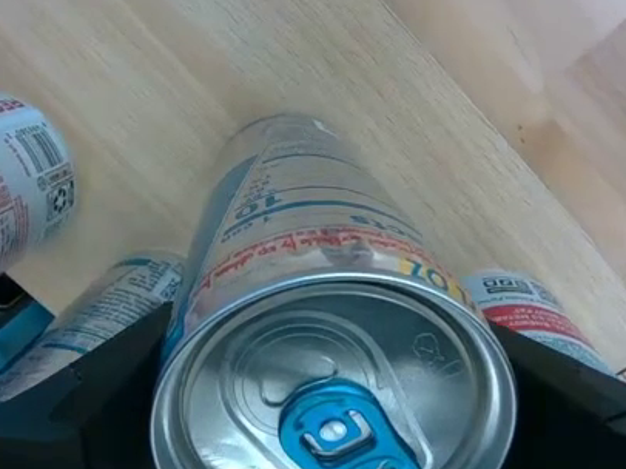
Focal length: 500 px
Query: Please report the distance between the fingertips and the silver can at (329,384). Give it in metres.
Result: 0.039 metres.
